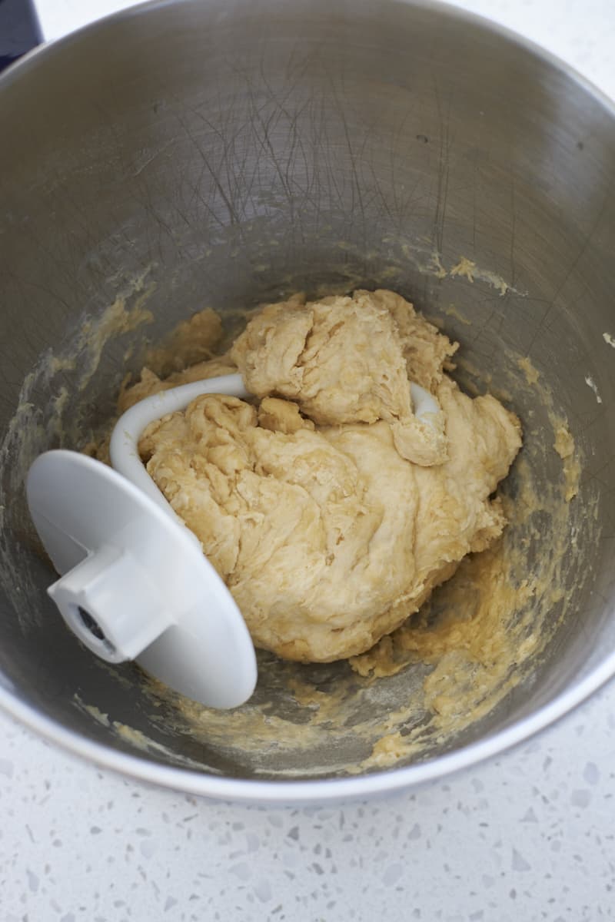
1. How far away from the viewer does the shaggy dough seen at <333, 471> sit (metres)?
0.425 metres
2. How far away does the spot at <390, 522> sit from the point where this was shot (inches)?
16.8 inches
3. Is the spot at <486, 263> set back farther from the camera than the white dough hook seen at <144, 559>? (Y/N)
Y
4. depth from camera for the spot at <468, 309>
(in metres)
0.448 metres
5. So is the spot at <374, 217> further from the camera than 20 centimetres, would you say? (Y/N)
Y
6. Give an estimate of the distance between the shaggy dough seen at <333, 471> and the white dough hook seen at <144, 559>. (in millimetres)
88 millimetres
